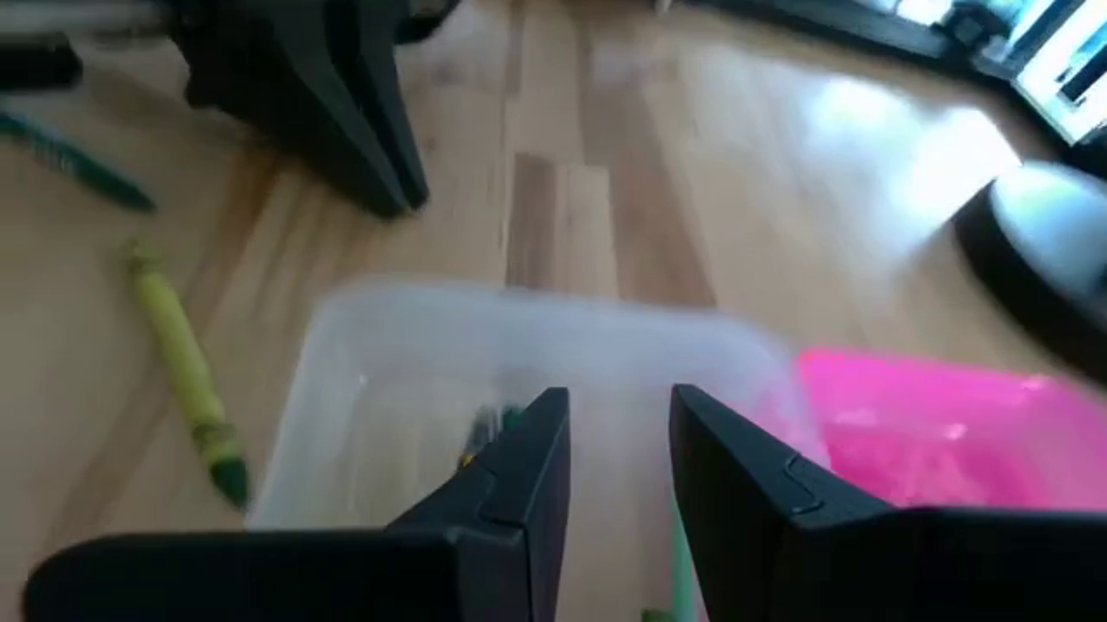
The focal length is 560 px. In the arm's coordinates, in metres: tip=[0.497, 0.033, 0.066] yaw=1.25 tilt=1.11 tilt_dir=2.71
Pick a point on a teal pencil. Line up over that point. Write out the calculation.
Teal pencil: pixel (56, 152)
Spot straight below the gripper: (551, 528)
Offset right in the picture ≈ -0.172 m
Offset up in the picture ≈ 0.102 m
Picture right, in the arm's axes = (cos(yaw), sin(yaw)) = (cos(1.25), sin(1.25)) = (0.315, 0.949)
Picture up, in the arm's axes = (-sin(yaw), cos(yaw)) = (-0.949, 0.315)
Move = offset right × picture right + offset up × picture up = -0.172 × (0.315, 0.949) + 0.102 × (-0.949, 0.315) = (-0.151, -0.131) m
Goal = tip + move = (0.497, 0.033) + (-0.151, -0.131) = (0.346, -0.098) m
Length of the move = √((-0.151)² + (-0.131)²) = 0.200 m
Lined up before moving (within 0.02 m)? 0.200 ≥ 0.02, so no
